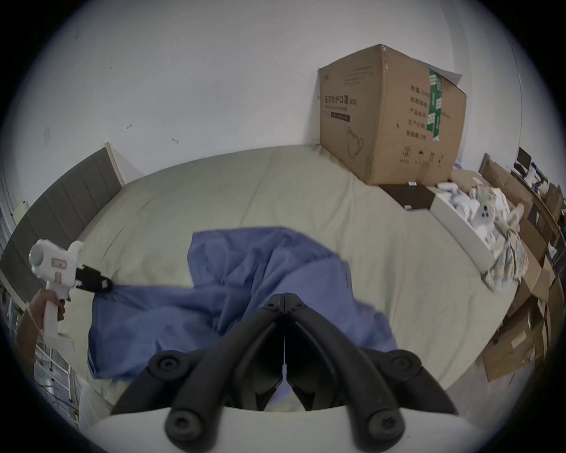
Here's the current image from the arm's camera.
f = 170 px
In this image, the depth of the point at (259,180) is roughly 584 millimetres.
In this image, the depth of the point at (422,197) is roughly 468 millimetres.
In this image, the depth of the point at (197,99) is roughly 706 millimetres.
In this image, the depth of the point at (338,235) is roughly 355 millimetres.
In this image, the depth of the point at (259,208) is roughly 449 millimetres.
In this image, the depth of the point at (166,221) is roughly 440 millimetres.
